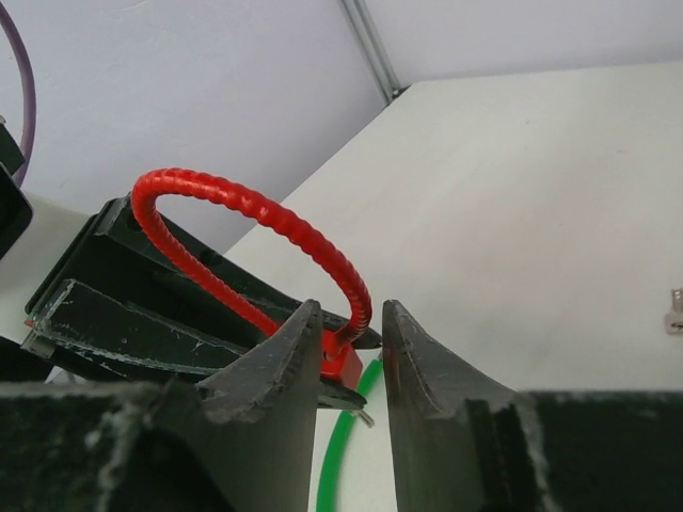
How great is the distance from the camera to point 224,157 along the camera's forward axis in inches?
29.73

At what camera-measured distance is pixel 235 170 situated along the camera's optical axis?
2.532 ft

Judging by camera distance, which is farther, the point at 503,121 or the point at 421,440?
the point at 503,121

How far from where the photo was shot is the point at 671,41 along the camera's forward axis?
0.524m

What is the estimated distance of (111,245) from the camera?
18.8cm

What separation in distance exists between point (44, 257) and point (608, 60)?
0.669m

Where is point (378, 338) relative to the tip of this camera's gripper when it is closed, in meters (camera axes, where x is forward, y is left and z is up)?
(0.046, -0.013, -0.017)

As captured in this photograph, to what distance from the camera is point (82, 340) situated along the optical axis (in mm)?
166

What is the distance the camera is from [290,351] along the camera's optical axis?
10.1cm

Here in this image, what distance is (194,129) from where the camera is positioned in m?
0.717

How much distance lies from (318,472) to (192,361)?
8.72 inches

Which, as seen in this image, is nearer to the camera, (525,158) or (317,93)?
(525,158)

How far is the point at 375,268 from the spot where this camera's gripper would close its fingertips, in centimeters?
36.4

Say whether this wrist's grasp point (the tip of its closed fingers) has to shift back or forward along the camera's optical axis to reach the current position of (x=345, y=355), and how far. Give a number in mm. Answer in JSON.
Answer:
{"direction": "forward", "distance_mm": 32}

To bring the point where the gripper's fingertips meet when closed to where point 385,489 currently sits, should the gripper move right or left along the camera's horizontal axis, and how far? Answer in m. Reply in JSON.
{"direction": "right", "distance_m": 0.028}

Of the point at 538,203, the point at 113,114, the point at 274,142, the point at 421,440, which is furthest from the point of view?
the point at 274,142

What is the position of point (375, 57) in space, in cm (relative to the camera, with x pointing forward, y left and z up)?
(87.2, -6.5, 37.9)

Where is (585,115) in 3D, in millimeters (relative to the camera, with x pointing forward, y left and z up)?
(530, -287, 165)

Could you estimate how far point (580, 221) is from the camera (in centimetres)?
41.7

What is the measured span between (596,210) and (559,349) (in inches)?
6.16

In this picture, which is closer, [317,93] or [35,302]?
[35,302]

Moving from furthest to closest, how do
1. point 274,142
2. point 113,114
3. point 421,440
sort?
point 274,142
point 113,114
point 421,440

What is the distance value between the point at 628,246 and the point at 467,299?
13.8cm

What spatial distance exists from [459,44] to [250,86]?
346 millimetres

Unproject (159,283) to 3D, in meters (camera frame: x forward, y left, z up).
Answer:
(0.202, 0.079, -0.012)

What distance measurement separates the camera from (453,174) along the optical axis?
0.575m

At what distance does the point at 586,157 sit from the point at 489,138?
5.66 inches
